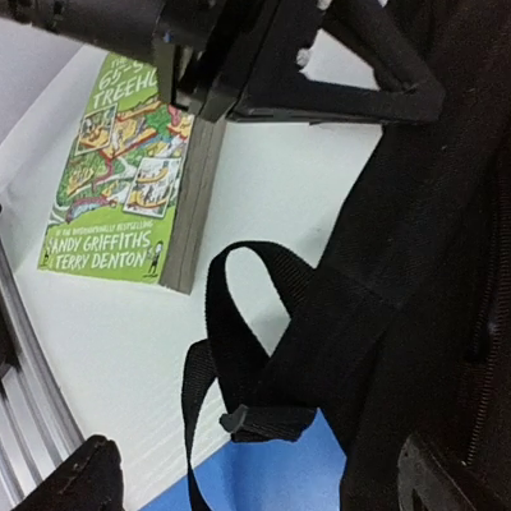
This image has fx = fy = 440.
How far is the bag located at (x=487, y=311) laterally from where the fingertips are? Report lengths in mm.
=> Roughly 91mm right for the bag located at (x=487, y=311).
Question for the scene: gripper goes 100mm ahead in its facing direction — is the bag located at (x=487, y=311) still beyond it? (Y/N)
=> N
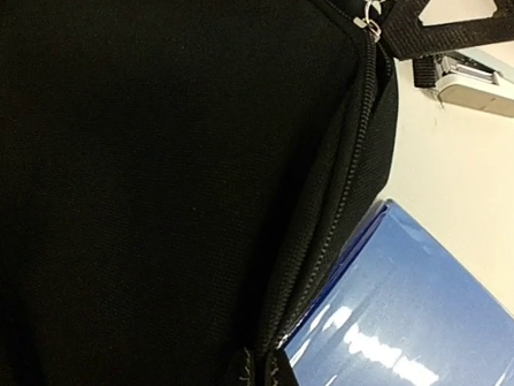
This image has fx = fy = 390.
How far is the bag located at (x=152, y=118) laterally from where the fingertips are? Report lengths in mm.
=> Roughly 50mm left for the bag located at (x=152, y=118).
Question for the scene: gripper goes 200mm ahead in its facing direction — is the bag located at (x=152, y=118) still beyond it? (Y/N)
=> N
